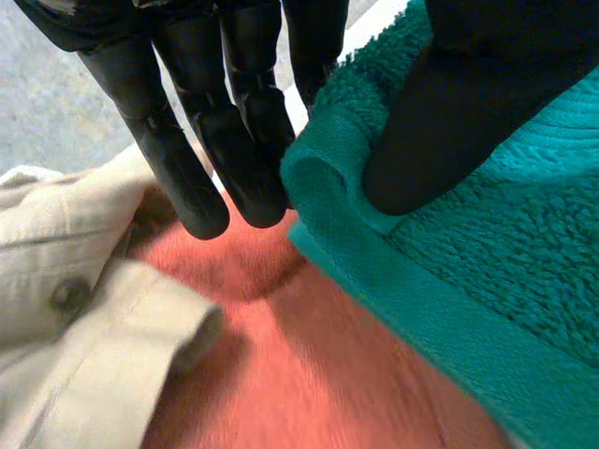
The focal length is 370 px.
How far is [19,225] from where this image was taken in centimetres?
14.7

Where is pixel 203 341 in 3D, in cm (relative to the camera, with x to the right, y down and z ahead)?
(-4.4, 5.2, 16.6)

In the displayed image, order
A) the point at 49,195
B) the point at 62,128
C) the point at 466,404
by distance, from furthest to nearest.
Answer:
1. the point at 62,128
2. the point at 49,195
3. the point at 466,404

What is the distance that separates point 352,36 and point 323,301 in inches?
18.78

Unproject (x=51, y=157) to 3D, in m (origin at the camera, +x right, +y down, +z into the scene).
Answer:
(-0.341, -0.096, 0.497)

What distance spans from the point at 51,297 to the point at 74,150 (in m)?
0.433

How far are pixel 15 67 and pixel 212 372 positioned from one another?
1.646 ft

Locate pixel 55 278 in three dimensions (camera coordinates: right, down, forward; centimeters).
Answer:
(-10.1, 2.1, 15.1)

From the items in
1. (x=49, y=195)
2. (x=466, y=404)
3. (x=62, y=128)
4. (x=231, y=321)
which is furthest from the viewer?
(x=62, y=128)

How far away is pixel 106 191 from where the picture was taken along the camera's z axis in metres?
0.168

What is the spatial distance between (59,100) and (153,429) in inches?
19.47

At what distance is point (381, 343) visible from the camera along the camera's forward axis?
0.137m

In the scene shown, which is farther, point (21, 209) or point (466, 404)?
point (21, 209)

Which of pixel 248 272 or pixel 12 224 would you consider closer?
pixel 12 224

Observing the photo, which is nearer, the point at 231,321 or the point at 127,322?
the point at 127,322

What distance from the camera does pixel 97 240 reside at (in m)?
0.164

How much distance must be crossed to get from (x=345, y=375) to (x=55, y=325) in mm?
123

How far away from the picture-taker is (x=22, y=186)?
0.711ft

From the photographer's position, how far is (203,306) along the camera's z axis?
14.9 cm

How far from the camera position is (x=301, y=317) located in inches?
6.79

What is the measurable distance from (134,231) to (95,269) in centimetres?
3.8

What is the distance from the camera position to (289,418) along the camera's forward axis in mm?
136

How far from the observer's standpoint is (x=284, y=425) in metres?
0.134
